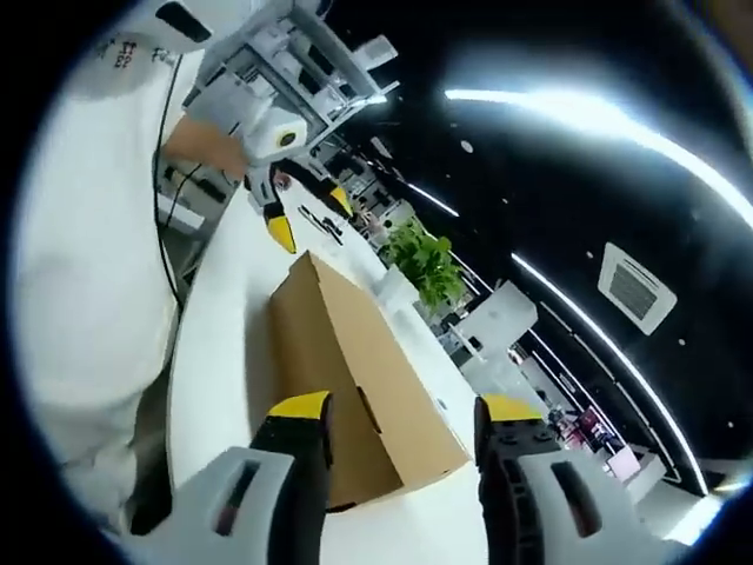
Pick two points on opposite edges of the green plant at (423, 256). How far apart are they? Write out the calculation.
True size ≈ 34.9 cm
Edge pixels: (398, 227), (457, 296)
Apparent size = √((457 − 398)² + (296 − 227)²) = 91 px
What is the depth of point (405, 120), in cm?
362.6
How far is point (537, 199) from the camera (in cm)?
253.2
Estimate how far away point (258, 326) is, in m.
0.266
